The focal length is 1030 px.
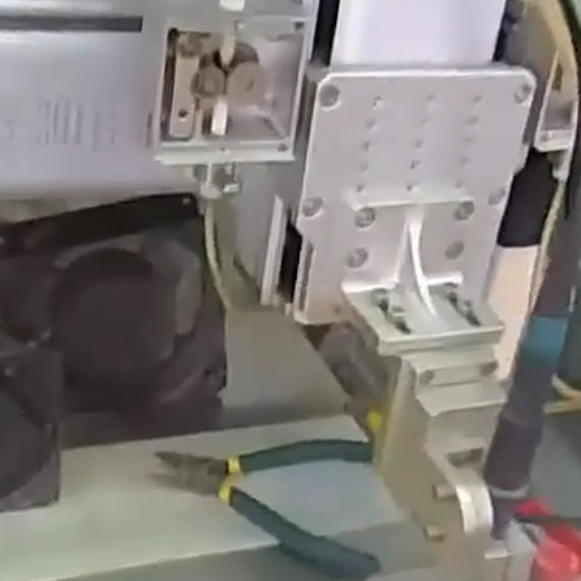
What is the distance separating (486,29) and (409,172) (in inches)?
2.73

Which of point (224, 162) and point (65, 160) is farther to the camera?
point (65, 160)

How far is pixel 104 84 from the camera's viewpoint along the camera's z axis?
0.459 metres

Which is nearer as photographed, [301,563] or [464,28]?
[464,28]

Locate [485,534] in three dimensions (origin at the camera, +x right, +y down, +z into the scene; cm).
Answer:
(7.5, 9.4, 40.5)

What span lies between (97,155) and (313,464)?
214mm

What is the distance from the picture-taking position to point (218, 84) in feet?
1.317

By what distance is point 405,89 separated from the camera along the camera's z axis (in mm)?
427

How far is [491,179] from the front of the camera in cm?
46.8

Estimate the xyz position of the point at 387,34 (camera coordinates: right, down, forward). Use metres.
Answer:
(0.040, -0.107, 0.426)

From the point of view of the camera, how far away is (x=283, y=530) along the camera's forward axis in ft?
1.690

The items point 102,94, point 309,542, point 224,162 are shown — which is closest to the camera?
point 224,162

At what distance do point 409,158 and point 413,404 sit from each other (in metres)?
0.106

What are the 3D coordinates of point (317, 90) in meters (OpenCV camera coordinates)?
(0.011, -0.081, 0.414)

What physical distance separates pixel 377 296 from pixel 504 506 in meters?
0.104

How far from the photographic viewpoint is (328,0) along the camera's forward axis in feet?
1.380

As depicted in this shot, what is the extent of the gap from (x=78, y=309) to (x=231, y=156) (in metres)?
0.212

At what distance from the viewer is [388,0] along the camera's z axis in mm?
420

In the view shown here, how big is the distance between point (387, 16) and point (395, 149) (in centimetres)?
5.6

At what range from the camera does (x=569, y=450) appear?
3.494 ft

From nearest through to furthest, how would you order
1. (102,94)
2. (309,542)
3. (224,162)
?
1. (224,162)
2. (102,94)
3. (309,542)

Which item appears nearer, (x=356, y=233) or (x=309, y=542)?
(x=356, y=233)

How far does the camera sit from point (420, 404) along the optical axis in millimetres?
424
